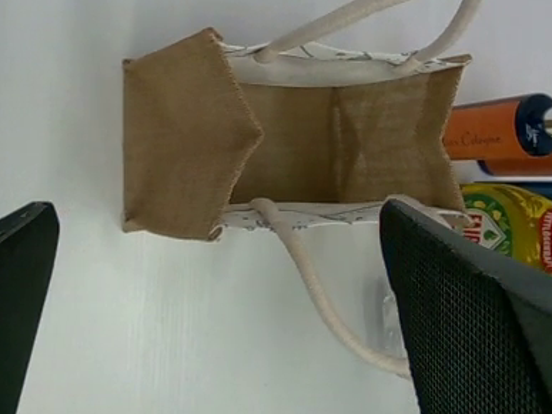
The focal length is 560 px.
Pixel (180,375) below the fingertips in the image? yes
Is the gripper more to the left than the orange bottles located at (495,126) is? yes
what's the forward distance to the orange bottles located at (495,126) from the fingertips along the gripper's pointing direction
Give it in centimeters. 25.0 cm
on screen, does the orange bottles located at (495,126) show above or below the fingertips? above
